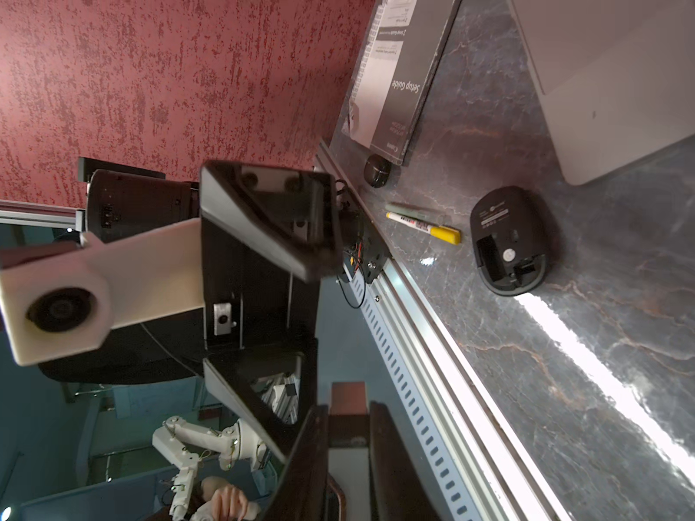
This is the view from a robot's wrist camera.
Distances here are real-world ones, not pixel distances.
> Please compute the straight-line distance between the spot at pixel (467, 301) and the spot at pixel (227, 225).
28.2 centimetres
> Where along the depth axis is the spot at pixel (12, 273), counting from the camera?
That's 10.8 centimetres.
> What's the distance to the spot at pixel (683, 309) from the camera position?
Estimated at 18.7 centimetres.
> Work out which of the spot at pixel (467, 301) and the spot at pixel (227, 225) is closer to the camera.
Closer: the spot at pixel (227, 225)
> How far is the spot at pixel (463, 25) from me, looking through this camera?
35.3 centimetres.
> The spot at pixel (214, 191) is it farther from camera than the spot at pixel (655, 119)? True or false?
false
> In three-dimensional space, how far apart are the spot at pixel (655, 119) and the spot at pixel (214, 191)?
27.8 centimetres
